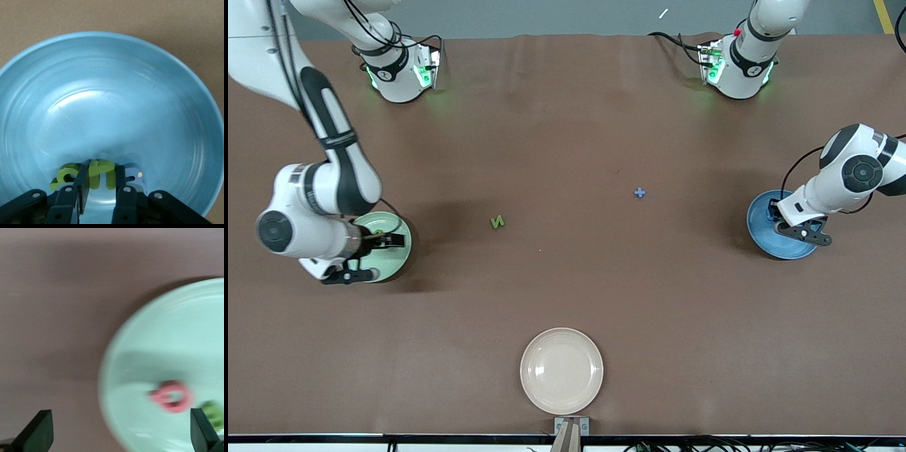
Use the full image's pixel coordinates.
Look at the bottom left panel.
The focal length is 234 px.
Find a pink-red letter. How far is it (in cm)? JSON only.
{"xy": [170, 397], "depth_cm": 21.9}
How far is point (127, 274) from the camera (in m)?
0.189
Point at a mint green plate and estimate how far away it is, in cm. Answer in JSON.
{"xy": [213, 326], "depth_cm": 19.4}
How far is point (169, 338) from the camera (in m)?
0.200
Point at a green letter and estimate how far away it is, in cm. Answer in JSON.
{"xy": [215, 415], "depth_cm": 21.8}
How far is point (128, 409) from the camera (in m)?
0.222
